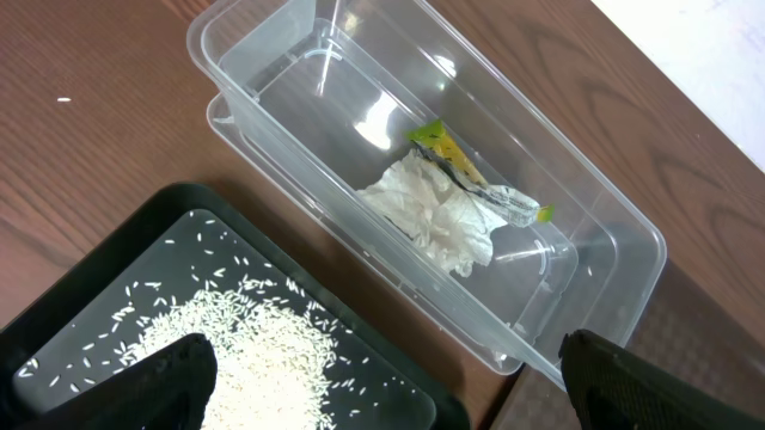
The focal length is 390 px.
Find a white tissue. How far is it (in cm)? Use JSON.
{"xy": [447, 220], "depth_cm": 29.7}
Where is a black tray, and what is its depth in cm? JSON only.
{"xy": [56, 326], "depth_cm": 24.8}
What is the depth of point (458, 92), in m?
0.293
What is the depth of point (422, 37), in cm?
27.4
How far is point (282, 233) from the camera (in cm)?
30.2
